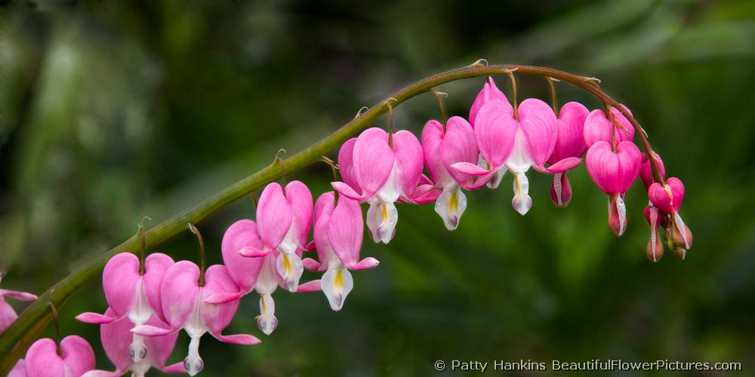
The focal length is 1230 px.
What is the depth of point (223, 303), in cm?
30.9
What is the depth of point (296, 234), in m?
0.311
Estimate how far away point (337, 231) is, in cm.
30.9
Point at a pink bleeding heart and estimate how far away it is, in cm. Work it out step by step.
Position in the image: (614, 166)
Edge pixels: (585, 164), (640, 167)
Size in the image = √((640 − 585)² + (167 − 164)²) = 55 px
Actual size ≈ 1.3 cm
Depth = focal length × actual size ÷ size in the image = 1230 × 1.3 ÷ 55 = 29.1 cm
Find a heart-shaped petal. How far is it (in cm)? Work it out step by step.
Position in the image: (537, 130)
Edge pixels: (533, 98), (542, 165)
Size in the image = √((542 − 533)² + (165 − 98)²) = 68 px
Actual size ≈ 1.7 cm
Depth = focal length × actual size ÷ size in the image = 1230 × 1.7 ÷ 68 = 30.8 cm
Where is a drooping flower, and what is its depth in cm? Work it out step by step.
Position in the image: (515, 145)
Edge pixels: (512, 205), (525, 99)
Size in the image = √((525 − 512)² + (205 − 99)²) = 107 px
Actual size ≈ 2.6 cm
Depth = focal length × actual size ÷ size in the image = 1230 × 2.6 ÷ 107 = 29.9 cm
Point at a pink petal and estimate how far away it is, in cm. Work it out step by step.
Position in the image: (323, 226)
Edge pixels: (315, 268), (329, 191)
Size in the image = √((329 − 315)² + (268 − 191)²) = 78 px
Actual size ≈ 2.0 cm
Depth = focal length × actual size ÷ size in the image = 1230 × 2.0 ÷ 78 = 31.5 cm
